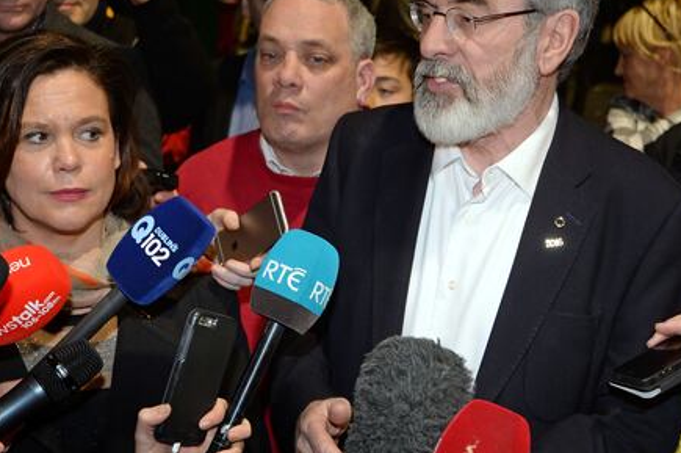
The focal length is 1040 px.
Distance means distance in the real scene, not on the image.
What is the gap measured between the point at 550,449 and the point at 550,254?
14.7 inches

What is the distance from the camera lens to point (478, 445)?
4.21ft

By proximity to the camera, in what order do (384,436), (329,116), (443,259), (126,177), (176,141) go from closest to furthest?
1. (384,436)
2. (443,259)
3. (126,177)
4. (329,116)
5. (176,141)

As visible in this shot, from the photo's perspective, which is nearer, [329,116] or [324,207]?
[324,207]

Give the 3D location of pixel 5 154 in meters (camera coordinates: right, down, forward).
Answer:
(-0.73, -0.16, 2.31)

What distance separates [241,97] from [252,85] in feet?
0.21

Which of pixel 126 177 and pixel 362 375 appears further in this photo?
pixel 126 177

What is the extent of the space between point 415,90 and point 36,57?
848mm

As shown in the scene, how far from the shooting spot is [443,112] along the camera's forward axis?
2099mm

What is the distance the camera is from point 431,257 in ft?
6.90

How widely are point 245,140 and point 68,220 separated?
952mm

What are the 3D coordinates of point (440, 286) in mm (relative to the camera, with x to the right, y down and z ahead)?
(200, 119, 2071)

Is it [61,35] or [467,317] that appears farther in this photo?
[61,35]

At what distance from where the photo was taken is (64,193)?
90.9 inches

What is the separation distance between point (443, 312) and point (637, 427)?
1.41 ft

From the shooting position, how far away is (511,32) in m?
2.11

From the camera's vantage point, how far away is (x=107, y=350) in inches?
86.0

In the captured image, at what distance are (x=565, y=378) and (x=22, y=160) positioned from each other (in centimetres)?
125

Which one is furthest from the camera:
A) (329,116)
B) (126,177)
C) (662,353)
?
(329,116)

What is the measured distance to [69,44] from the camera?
240 cm

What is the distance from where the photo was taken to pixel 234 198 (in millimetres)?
3023

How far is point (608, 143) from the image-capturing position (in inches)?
82.9

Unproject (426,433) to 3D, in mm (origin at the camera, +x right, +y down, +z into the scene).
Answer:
(116, 279, 1391)
